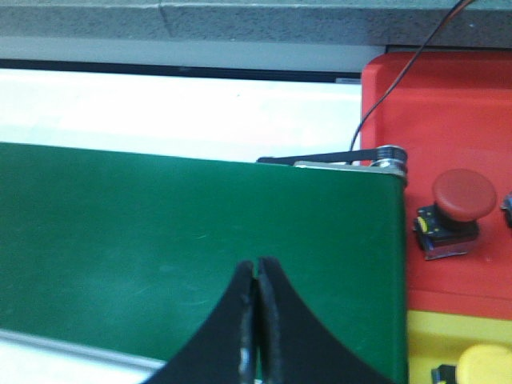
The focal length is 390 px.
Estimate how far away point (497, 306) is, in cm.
25.6
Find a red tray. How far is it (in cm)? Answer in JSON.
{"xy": [448, 105], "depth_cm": 39.1}
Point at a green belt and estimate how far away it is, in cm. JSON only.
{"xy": [185, 241], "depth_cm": 26.8}
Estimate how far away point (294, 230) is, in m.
0.261
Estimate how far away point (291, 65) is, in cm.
43.4
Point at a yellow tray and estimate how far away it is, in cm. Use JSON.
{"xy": [432, 340], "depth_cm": 25.5}
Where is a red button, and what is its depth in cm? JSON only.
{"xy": [463, 196], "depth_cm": 25.2}
